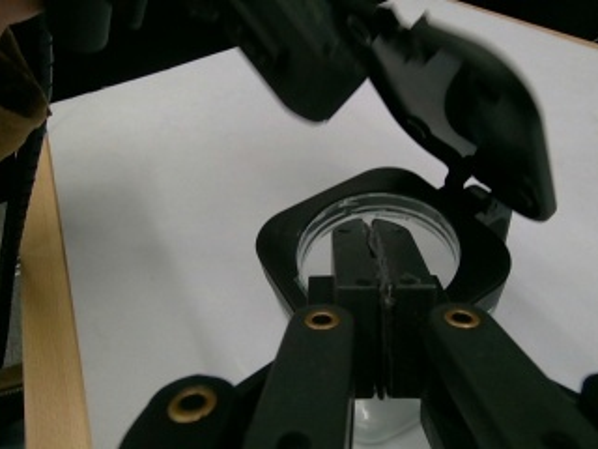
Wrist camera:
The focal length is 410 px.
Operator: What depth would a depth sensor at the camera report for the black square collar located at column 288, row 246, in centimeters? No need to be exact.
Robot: The black square collar located at column 288, row 246 sits about 14 centimetres away.
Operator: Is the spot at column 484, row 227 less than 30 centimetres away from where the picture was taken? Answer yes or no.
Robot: Yes
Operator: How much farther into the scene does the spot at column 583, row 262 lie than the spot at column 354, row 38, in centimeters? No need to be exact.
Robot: The gap is 8 centimetres.
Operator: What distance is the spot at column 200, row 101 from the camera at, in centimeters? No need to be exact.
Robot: Its depth is about 41 centimetres.
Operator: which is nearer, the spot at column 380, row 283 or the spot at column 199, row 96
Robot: The nearer one is the spot at column 380, row 283.
